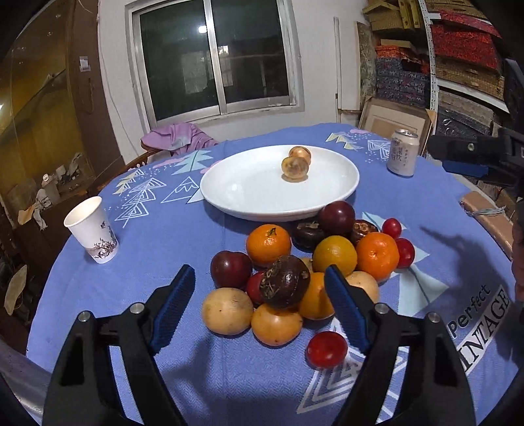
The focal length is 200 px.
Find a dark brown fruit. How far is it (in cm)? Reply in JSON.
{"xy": [285, 281], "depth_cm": 12.6}
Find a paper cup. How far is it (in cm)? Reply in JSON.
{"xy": [91, 234], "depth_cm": 20.5}
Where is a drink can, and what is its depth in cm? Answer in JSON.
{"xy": [402, 152], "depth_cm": 30.7}
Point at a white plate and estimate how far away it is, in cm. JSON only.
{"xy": [278, 213], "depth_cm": 21.8}
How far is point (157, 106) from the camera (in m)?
1.208
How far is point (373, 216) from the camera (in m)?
0.253
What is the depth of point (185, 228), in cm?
28.0
